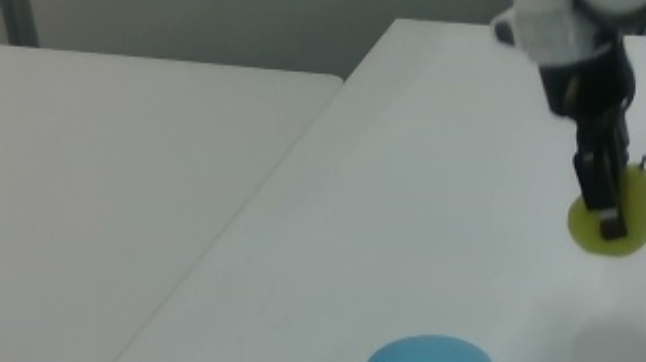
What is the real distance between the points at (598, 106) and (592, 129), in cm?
2.2
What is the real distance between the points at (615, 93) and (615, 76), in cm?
1.4
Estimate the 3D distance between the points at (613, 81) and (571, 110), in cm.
4.2
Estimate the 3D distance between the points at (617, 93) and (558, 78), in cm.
5.3
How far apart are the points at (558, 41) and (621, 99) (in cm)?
8.3
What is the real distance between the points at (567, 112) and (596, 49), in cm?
6.5
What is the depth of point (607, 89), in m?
1.094
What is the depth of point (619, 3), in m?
0.934
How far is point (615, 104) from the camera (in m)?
1.103
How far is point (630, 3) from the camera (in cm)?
93.2
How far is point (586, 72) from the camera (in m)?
1.084
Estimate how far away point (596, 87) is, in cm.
109.1
